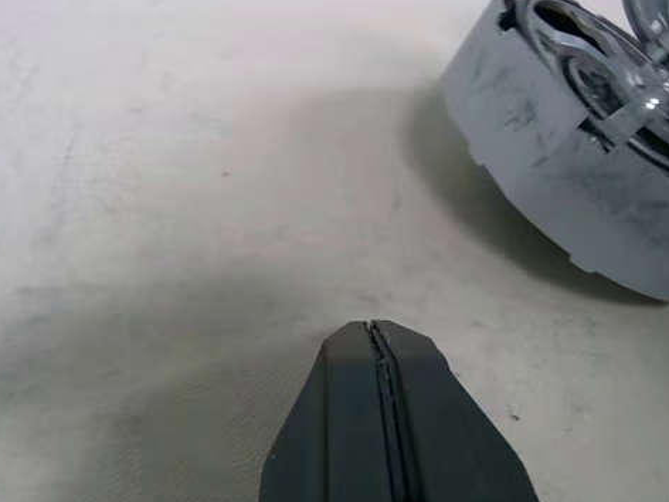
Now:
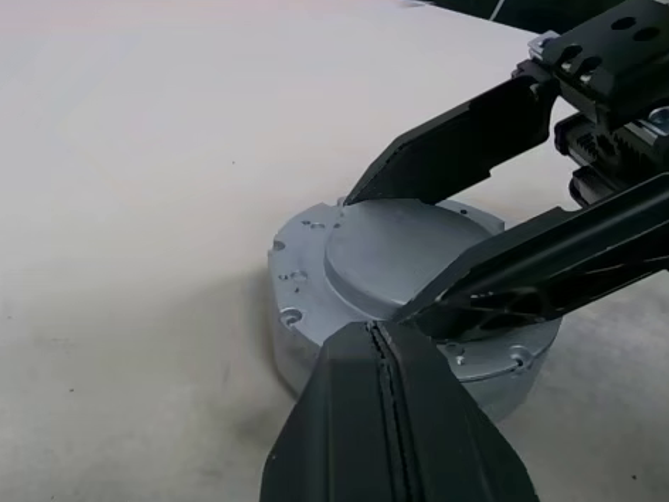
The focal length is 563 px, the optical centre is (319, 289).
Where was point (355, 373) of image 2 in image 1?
on the gripper
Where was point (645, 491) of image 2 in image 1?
out of view
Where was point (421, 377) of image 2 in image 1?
on the gripper
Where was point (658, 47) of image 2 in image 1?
out of view
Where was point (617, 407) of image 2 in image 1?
out of view
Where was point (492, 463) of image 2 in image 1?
on the gripper
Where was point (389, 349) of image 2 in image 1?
on the gripper
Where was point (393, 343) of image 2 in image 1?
on the gripper
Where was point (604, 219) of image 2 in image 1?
out of view
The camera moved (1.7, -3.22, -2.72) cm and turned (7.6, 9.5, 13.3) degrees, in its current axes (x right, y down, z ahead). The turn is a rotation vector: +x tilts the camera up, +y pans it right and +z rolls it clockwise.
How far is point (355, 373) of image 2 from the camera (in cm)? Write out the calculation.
Same point in image 1: it moves with the camera, so can't triangulate
Depth ≈ 7.3 cm
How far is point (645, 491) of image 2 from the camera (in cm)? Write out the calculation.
Same point in image 1: out of view, so can't triangulate
Depth ≈ 16.3 cm
